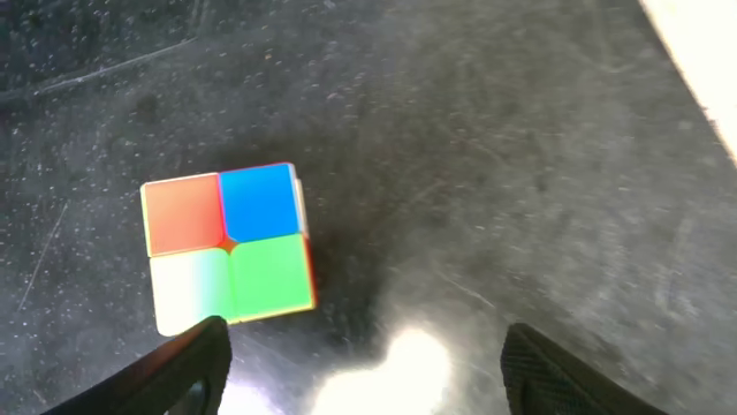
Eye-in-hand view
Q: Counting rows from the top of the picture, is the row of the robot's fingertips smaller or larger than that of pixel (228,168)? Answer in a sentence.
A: The row number is larger for the robot's fingertips.
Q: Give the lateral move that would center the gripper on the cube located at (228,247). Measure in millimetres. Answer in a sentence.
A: Lining my fingers up with the cube located at (228,247) takes a sideways move of 47 mm left.
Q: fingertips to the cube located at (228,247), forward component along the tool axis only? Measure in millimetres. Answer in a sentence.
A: Along where the gripper points, the separation between its tips and the cube located at (228,247) is 31 mm.
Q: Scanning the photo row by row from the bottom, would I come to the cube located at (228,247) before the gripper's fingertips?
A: No.
